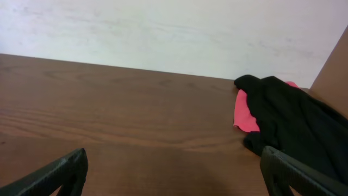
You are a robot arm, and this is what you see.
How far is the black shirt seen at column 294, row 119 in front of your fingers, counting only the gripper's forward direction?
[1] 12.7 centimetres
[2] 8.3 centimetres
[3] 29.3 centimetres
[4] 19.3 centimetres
[3] 29.3 centimetres
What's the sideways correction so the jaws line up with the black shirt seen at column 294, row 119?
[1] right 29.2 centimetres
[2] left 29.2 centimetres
[1] right 29.2 centimetres
